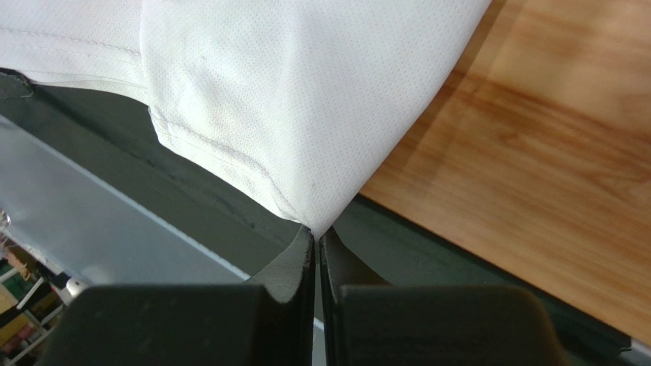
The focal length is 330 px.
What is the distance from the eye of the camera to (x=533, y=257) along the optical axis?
12.6cm

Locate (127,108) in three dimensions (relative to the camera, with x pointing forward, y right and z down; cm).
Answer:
(20.2, -12.0, -4.6)

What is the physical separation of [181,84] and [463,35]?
11.8 centimetres

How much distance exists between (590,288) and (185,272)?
0.955 ft

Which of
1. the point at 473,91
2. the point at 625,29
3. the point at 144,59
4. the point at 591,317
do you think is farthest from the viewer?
the point at 144,59

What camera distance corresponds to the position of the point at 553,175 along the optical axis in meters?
0.106

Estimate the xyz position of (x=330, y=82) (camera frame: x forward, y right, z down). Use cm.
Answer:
(11.7, 0.3, -3.5)

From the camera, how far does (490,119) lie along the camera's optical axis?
10.6cm

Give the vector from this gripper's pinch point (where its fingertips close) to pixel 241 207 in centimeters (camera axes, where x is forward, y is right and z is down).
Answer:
(4.9, -4.8, -0.2)

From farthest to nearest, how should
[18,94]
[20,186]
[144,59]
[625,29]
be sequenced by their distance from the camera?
[20,186], [18,94], [144,59], [625,29]

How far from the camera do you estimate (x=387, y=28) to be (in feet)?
0.333

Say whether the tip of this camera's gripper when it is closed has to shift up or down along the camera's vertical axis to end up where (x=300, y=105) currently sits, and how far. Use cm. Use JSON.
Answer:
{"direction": "up", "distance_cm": 4.6}

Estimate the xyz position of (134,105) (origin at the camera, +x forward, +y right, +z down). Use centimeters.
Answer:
(19.7, -11.3, -4.6)

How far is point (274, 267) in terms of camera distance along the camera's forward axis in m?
0.089

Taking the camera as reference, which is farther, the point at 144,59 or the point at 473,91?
the point at 144,59

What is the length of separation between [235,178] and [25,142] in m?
0.294

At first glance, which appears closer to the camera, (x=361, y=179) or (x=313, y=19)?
(x=313, y=19)

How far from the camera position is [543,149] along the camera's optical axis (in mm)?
103

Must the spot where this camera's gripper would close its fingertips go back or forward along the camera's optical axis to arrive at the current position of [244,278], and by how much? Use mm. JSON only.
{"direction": "forward", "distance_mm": 98}

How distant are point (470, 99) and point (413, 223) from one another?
0.200 ft

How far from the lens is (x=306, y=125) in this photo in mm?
127

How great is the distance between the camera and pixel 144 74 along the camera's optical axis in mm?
157

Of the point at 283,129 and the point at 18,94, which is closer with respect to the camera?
the point at 283,129

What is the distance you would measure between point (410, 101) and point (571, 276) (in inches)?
3.59

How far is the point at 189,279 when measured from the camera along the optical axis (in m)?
0.306

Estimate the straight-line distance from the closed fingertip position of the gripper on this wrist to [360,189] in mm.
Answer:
23

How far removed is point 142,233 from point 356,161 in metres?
0.254
